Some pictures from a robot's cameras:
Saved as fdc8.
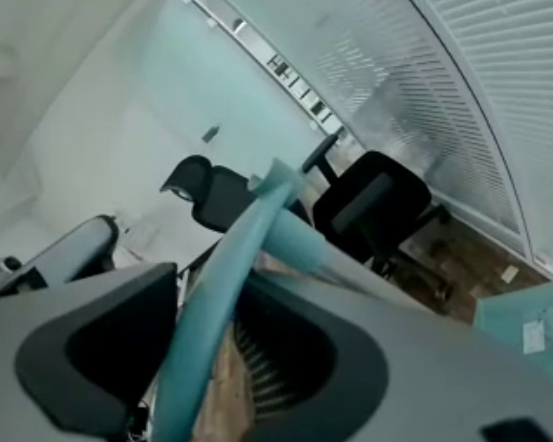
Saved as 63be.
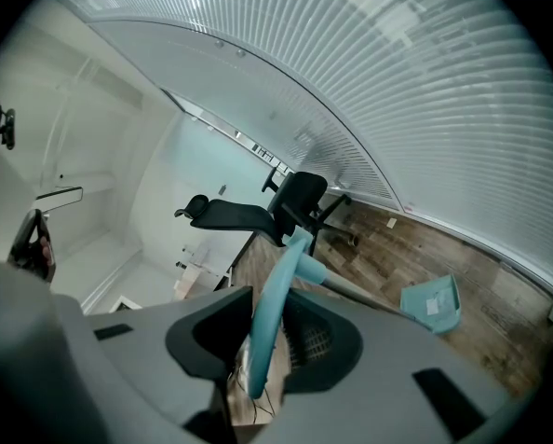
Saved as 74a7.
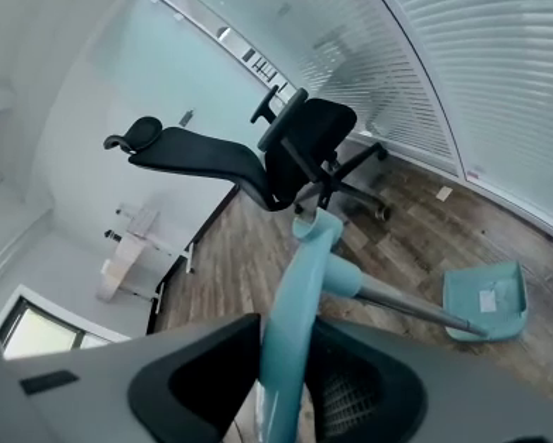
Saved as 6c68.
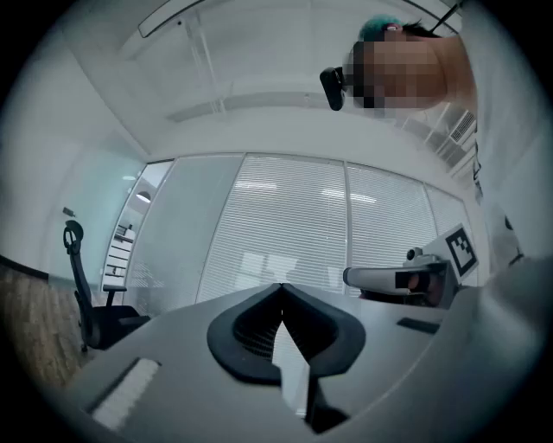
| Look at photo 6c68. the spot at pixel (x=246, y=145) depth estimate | 1.41 meters. |
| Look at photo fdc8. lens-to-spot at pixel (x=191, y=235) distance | 2.85 meters. |
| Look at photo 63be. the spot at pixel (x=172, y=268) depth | 2.60 meters. |
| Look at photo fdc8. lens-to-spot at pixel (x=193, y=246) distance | 2.92 meters. |
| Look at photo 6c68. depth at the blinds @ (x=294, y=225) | 1.04 meters. |
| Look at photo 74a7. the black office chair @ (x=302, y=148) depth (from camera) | 0.72 meters. |
